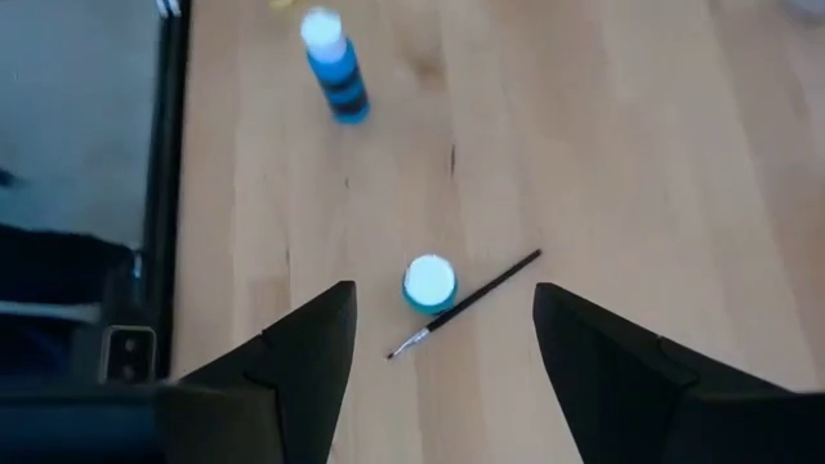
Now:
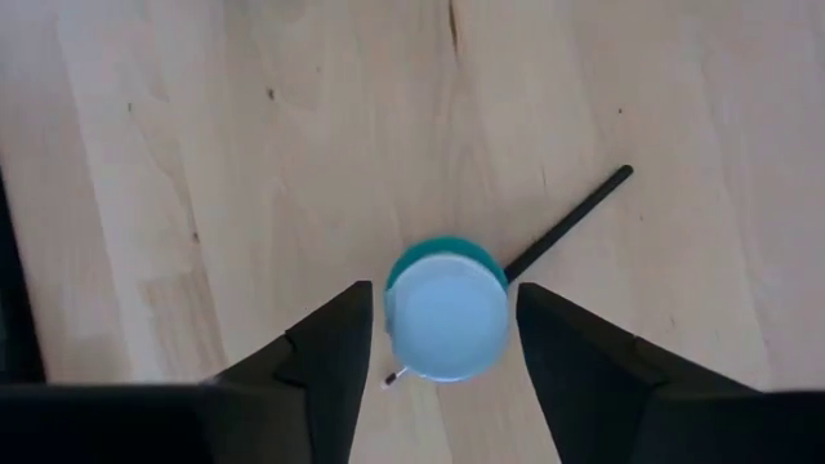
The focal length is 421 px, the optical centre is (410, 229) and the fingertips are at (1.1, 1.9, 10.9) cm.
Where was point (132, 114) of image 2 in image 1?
[264, 180]
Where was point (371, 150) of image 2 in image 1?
[396, 219]
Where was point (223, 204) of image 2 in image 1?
[307, 238]
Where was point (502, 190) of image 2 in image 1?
[468, 250]
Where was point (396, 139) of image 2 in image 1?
[411, 215]
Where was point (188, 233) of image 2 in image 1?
[284, 252]
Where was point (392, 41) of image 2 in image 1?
[417, 164]
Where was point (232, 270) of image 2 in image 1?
[306, 277]
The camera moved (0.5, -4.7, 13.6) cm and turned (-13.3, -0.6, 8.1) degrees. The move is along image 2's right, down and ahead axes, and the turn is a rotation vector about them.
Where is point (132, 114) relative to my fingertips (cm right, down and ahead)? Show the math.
Same point in image 1: (264, 180)
Lens distortion: small
Without the rotation = (264, 180) rotated by (13.3, 0.6, -8.1) degrees = (249, 99)
Disparity in x = 249 - 132 = 117 px
Pixels from centre = 249 - 410 = -161 px
Depth = (focal length * move right - pixels from centre * move ahead) / disparity = (421 * 0.5 - (-161) * 13.6) / 117 = (210.5 - (-2189.6)) / 117 = 2400.1 / 117 = 20.5 cm
Right of the camera ≈ -13.7 cm
Down from the camera ≈ -5.7 cm
Offset = (right, down, depth) - fingertips = (-13.7, -5.7, 20.5) - (1.1, 1.9, 10.9) = (-14.8, -7.6, 9.6) cm
If I closed now, would that point be between the fingertips? no
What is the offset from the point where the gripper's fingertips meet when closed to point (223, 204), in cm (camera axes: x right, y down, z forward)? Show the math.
Same point in image 1: (307, 238)
Lens distortion: small
Without the rotation = (307, 238) rotated by (13.3, 0.6, -8.1) degrees = (305, 154)
Disparity in x = 305 - 223 = 82 px
Pixels from centre = 305 - 410 = -105 px
Depth = (focal length * move right - pixels from centre * move ahead) / disparity = (421 * 0.5 - (-105) * 13.6) / 82 = (210.5 - (-1428)) / 82 = 1638.5 / 82 = 20.0 cm
Right of the camera = (x - centre x) * depth / focal length = (223 - 410) * 20.0 / 421 = -8.9 cm
Down from the camera = (y - centre y) * depth / focal length = (204 - 229) * 20.0 / 421 = -1.2 cm
Offset = (right, down, depth) - fingertips = (-8.9, -1.2, 20.0) - (1.1, 1.9, 10.9) = (-10.0, -3.1, 9.1) cm
If I closed now, would that point be between the fingertips? no
